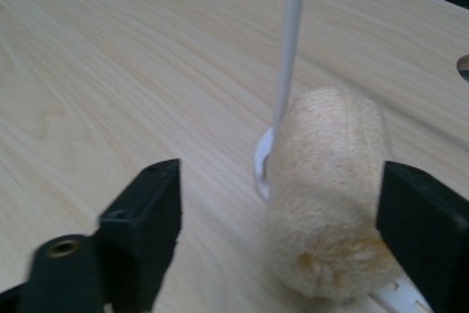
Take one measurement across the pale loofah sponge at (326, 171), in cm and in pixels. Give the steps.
Physical size ≈ 9.8 cm
Edge pixels: (320, 90), (337, 298)
Size in the image = sqrt((337 - 320)^2 + (298 - 90)^2) = 209 px
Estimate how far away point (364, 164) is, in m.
0.13
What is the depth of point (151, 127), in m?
0.23
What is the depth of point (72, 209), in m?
0.19
